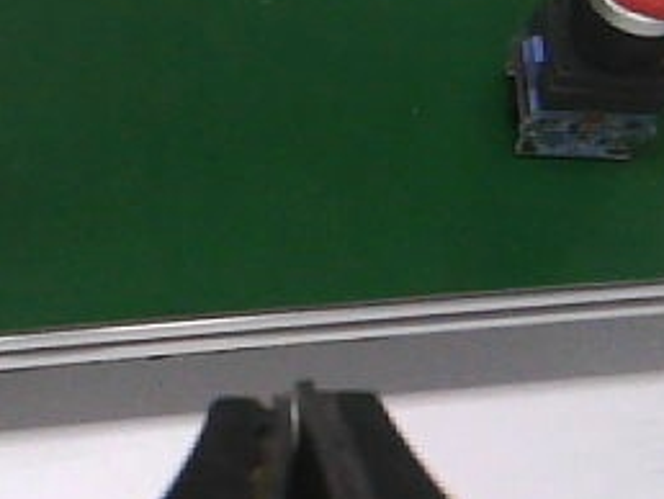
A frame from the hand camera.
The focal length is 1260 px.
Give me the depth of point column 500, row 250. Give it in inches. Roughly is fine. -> Point column 500, row 250 sits about 13 in away.
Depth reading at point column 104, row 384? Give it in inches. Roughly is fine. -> That's 15 in.
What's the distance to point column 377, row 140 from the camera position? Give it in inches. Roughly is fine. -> Depth: 13 in.
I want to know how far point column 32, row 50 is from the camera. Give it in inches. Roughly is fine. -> It's roughly 13 in from the lens.
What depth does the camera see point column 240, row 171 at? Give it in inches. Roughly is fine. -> It's about 13 in away.
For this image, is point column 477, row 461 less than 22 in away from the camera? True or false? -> True
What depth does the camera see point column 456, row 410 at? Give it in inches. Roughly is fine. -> Its depth is about 15 in.
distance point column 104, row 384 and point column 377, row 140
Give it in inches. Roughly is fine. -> About 4 in.
